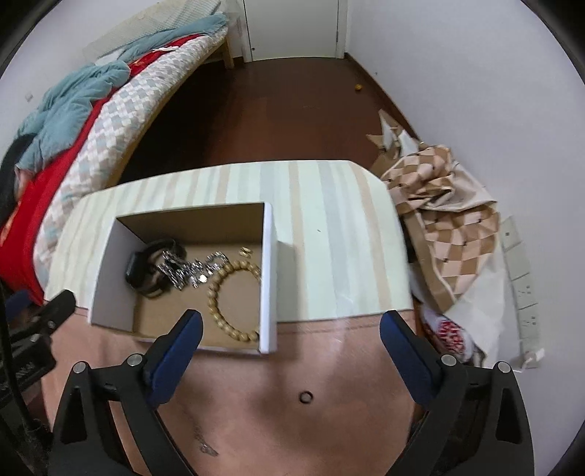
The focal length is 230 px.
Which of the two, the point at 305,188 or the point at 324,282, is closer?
the point at 324,282

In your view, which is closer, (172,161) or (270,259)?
(270,259)

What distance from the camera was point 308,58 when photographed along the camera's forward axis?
60.59 inches

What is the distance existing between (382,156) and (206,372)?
2.411 ft

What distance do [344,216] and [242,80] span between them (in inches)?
67.30

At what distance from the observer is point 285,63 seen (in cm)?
148.5

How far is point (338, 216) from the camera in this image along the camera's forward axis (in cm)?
25.7

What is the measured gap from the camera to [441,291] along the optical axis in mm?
472

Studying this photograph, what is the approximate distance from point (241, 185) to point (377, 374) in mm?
275

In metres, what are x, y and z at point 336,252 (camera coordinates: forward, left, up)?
(0.240, -0.049, -0.004)

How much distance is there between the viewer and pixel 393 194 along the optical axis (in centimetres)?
51.8

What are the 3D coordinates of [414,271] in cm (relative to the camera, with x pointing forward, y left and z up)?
(60.2, -37.1, -6.9)

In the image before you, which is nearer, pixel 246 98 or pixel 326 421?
pixel 326 421

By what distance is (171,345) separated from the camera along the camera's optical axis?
74 millimetres

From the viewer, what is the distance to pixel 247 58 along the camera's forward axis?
1525 mm

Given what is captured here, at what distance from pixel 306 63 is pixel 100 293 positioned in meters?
2.145

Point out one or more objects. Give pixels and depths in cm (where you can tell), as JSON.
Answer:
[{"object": "power strip", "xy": [519, 271]}, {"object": "small dark ring", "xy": [306, 396]}, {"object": "striped cloth", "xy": [329, 238], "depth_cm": 24.7}, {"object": "wooden bead bracelet", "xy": [227, 297]}, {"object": "black watch", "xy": [146, 264], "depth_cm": 23.2}, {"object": "open cardboard box", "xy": [106, 271], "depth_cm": 17.6}]

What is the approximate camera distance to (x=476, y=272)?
0.430m
